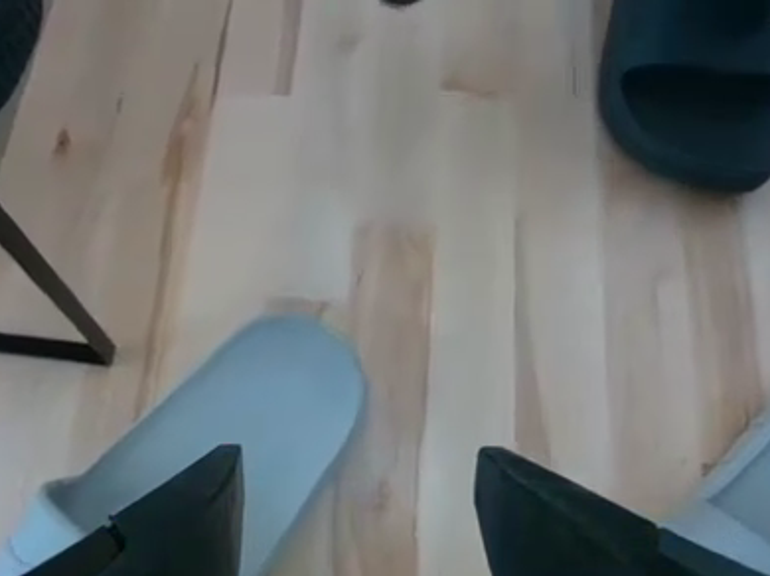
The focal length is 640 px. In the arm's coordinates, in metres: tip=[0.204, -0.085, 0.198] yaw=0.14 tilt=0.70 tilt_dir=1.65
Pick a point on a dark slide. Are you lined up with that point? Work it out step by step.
Dark slide: at (703, 62)
Where the gripper would land if it went straight down: (303, 549)
Error right in the picture ≈ 0.200 m
Error up in the picture ≈ 0.234 m
Picture right, in the arm's axes = (cos(yaw), sin(yaw)) = (cos(0.14), sin(0.14)) = (0.990, 0.140)
Picture up, in the arm's axes = (-sin(yaw), cos(yaw)) = (-0.140, 0.990)
Move = error right × picture right + error up × picture up = 0.200 × (0.990, 0.140) + 0.234 × (-0.140, 0.990) = (0.165, 0.260) m
Goal = tip + move = (0.204, -0.085) + (0.165, 0.260) = (0.369, 0.175) m
Length of the move = √(0.165² + 0.260²) = 0.308 m
Lined up (within 0.02 m)? 0.308 ≥ 0.02, so no
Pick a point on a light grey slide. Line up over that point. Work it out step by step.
Light grey slide: at (269, 397)
Where the gripper would land if it went straight down: (303, 549)
Error right in the picture ≈ -0.018 m
Error up in the picture ≈ 0.066 m
Picture right, in the arm's axes = (cos(yaw), sin(yaw)) = (cos(0.14), sin(0.14)) = (0.990, 0.140)
Picture up, in the arm's axes = (-sin(yaw), cos(yaw)) = (-0.140, 0.990)
Move = error right × picture right + error up × picture up = -0.018 × (0.990, 0.140) + 0.066 × (-0.140, 0.990) = (-0.027, 0.063) m
Goal = tip + move = (0.204, -0.085) + (-0.027, 0.063) = (0.177, -0.022) m
Length of the move = √((-0.027)² + 0.063²) = 0.069 m
Already lined up (within 0.02 m)? 0.069 ≥ 0.02, so no
